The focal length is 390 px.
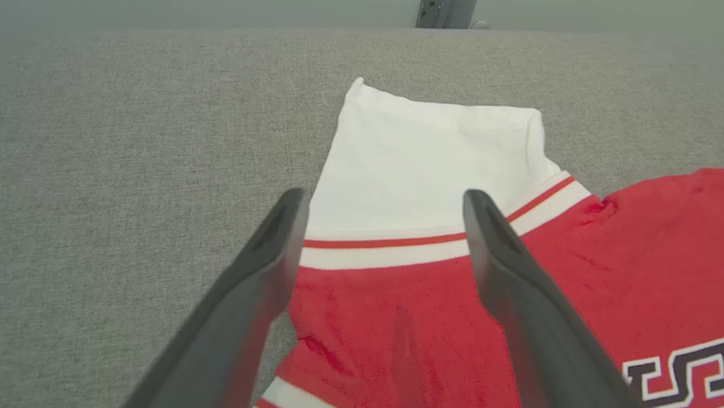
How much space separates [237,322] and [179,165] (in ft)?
0.519

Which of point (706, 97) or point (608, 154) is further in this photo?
point (706, 97)

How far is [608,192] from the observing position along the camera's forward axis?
0.220m

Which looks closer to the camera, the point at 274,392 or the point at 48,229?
the point at 274,392

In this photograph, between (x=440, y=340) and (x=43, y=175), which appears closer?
(x=440, y=340)

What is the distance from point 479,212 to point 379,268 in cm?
9.0

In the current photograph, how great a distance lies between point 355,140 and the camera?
0.722 feet

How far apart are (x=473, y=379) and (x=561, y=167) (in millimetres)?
138

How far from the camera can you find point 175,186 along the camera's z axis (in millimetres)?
196

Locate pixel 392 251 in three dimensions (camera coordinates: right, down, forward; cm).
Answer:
(1.5, 2.2, 18.2)

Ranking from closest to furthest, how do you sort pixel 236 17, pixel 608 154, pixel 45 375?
pixel 45 375 < pixel 608 154 < pixel 236 17

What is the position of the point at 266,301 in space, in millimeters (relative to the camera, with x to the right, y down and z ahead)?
(-19, 19, 77)

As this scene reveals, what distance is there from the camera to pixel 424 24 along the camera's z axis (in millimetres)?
641

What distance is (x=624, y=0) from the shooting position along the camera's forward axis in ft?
2.191

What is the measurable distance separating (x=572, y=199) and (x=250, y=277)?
18.7cm

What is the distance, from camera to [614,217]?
20.4 centimetres

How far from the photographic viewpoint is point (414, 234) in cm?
18.8

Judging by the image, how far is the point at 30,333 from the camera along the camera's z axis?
0.154 m

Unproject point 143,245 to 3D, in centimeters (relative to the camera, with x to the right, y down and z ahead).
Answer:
(-9.9, 1.9, 17.8)

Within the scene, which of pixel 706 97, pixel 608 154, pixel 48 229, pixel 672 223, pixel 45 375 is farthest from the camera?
pixel 706 97

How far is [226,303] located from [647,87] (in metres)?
0.354

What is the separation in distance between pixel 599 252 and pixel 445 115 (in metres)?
0.115

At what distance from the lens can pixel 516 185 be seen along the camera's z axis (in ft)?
0.689
